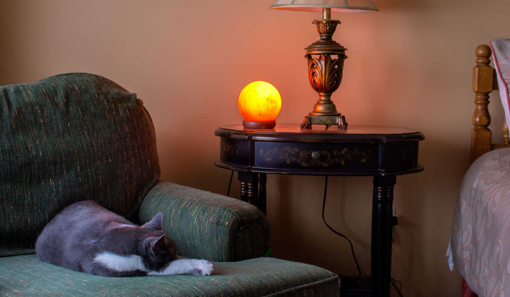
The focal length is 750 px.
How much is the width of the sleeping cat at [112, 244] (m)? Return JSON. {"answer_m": 0.16}
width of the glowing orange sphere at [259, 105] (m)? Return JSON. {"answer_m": 0.15}
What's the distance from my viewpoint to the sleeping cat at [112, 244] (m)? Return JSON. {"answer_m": 1.96}
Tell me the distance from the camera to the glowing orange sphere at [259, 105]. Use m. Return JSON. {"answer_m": 2.54}
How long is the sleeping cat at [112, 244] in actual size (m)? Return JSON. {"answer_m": 0.46}
